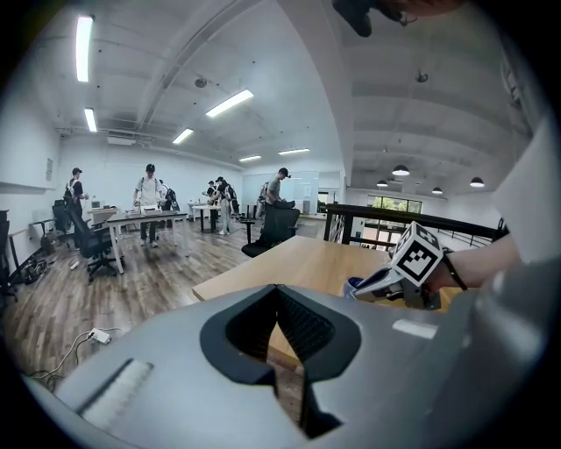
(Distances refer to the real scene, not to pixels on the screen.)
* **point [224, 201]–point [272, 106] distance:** 3.17 m
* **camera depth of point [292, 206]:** 2.06 m
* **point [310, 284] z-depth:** 0.41 m
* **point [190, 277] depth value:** 1.54 m
